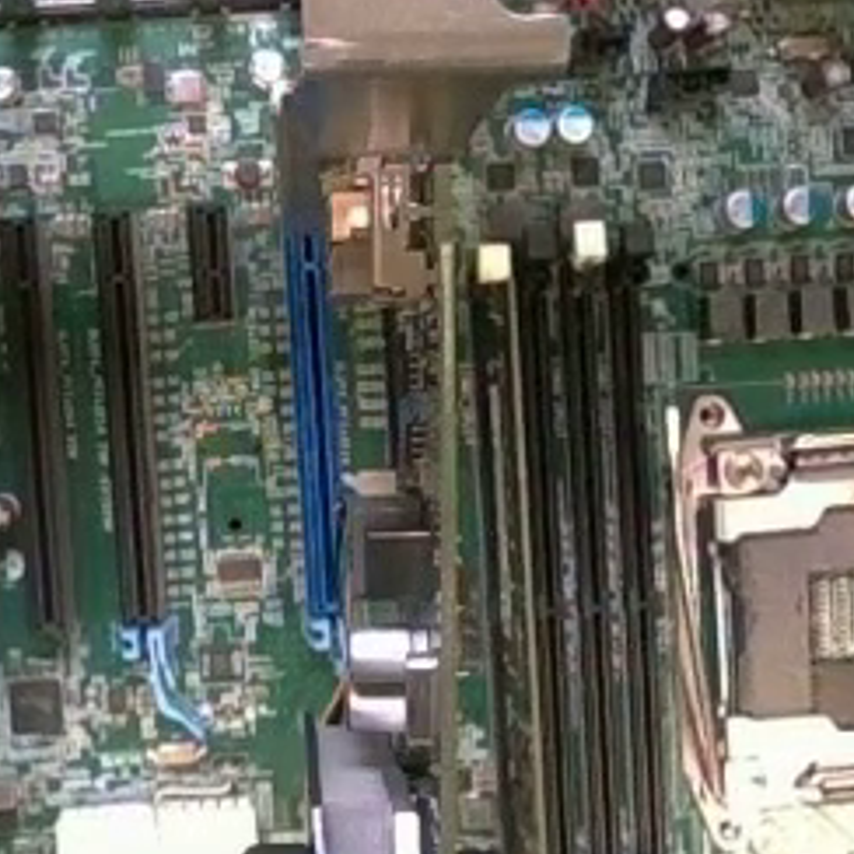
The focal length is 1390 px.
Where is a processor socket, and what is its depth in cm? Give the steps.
Location: (848, 670)
Edges: (840, 431), (851, 799)
Size in pixels = √((851 − 840)² + (799 − 431)²) = 368 px
Physical size ≈ 8.3 cm
Distance = focal length × physical size / size in pixels = 1390 × 8.3 / 368 = 31.4 cm
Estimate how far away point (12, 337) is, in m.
0.30
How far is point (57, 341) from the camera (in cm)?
30.1
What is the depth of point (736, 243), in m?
0.30
